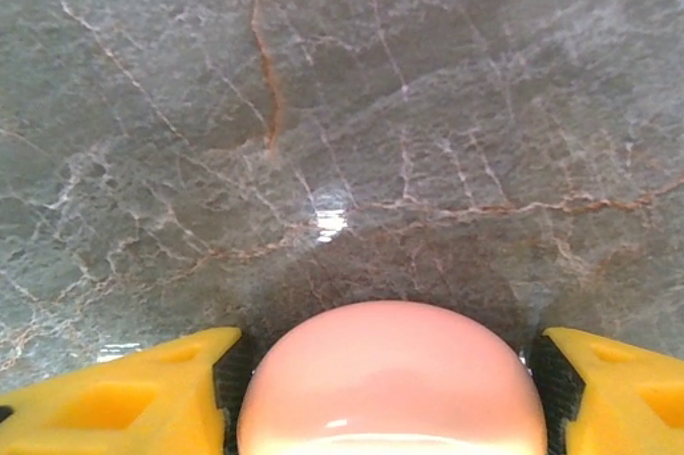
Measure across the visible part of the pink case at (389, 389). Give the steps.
Physical span ≈ 4.3 cm
Endpoints: (249, 389), (535, 389)
Span in pixels = 535 − 249 = 286 px
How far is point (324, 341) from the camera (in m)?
0.08
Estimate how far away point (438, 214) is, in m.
0.08
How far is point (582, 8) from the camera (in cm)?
6.4
